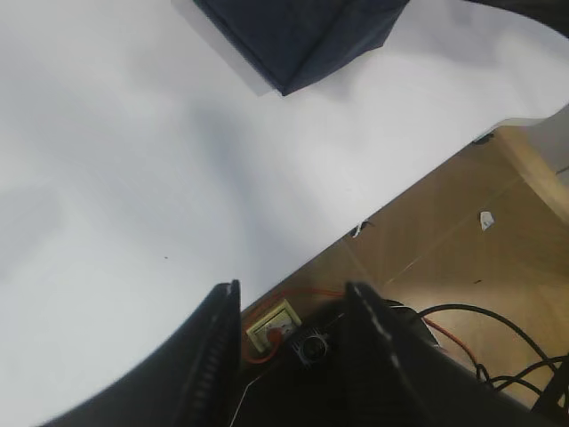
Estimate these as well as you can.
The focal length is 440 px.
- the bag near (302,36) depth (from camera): 29.3 centimetres
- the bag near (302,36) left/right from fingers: Right: 0.8 centimetres
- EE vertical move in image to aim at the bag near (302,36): Up
